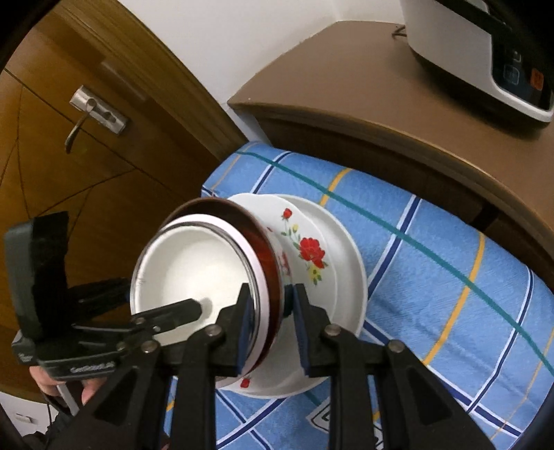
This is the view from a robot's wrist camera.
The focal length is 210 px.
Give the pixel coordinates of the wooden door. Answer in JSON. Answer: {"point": [104, 180]}
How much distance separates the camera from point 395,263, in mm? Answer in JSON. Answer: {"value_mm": 150}
